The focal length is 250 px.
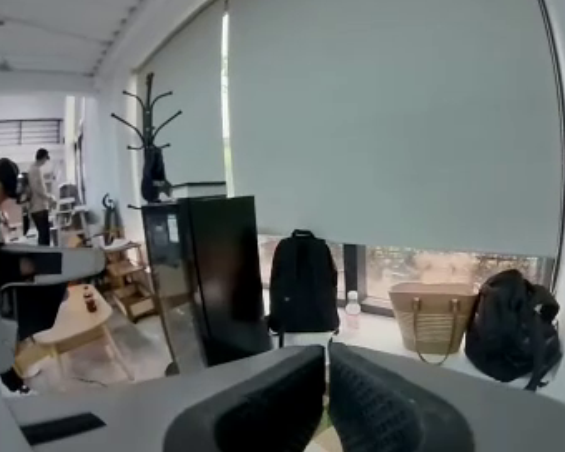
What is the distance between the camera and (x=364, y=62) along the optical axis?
1.055 metres

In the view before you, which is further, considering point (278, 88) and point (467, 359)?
point (278, 88)

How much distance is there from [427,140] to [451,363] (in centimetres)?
95.6

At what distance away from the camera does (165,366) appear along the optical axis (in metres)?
1.656

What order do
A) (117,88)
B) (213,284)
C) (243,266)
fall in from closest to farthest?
(213,284) < (243,266) < (117,88)

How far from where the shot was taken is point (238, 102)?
65.20 inches

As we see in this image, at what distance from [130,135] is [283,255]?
2.858 metres

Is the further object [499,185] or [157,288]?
[157,288]

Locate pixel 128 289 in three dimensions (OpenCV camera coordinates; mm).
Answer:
(-1791, 737, 2744)

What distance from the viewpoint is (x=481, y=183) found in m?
0.821

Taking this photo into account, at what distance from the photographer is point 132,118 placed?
290.5 cm

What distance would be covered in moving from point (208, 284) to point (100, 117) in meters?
3.894

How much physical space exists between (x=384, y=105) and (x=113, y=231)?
320.3 centimetres

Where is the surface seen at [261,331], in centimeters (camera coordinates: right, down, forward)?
(-12.7, 59.6, 138.9)

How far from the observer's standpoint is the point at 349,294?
47.32 inches

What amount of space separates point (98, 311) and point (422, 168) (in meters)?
2.055

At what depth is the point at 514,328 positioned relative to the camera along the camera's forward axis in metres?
0.584

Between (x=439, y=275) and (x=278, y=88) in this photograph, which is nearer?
(x=439, y=275)

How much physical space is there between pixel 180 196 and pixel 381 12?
1.322 metres

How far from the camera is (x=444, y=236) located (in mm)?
952

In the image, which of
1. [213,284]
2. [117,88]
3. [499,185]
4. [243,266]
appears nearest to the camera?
[499,185]

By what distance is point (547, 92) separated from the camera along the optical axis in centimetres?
57.5

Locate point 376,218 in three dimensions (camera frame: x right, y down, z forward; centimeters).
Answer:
(44.7, -3.5, 114.8)
